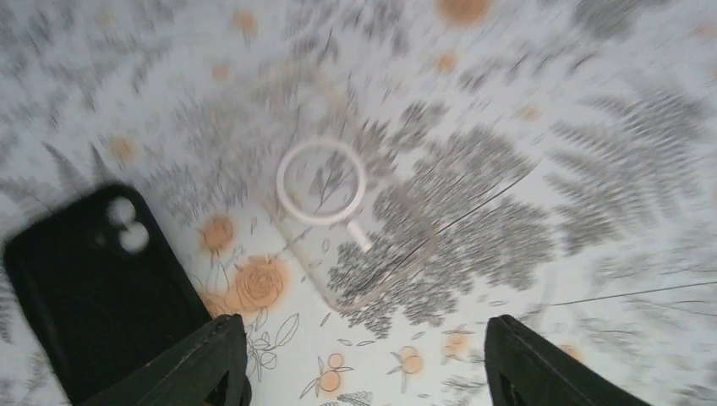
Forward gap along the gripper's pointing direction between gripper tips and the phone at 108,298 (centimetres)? 9 centimetres
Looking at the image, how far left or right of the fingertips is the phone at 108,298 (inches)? 6 inches to the left
